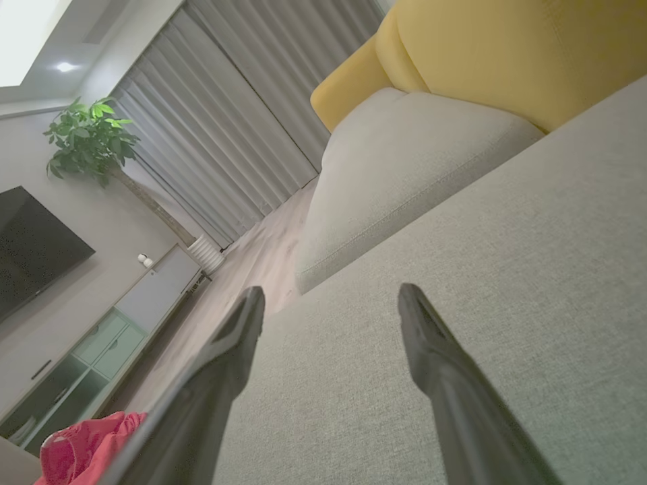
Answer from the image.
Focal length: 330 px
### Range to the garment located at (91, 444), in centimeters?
45.5 centimeters.

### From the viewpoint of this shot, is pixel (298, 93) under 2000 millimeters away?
Nope.

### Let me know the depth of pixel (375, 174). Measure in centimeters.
78.1 centimeters.

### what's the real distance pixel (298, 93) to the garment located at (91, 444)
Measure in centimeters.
365.2 centimeters.

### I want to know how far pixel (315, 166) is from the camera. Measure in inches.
153.6 inches.

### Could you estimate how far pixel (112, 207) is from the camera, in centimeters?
327.0 centimeters.

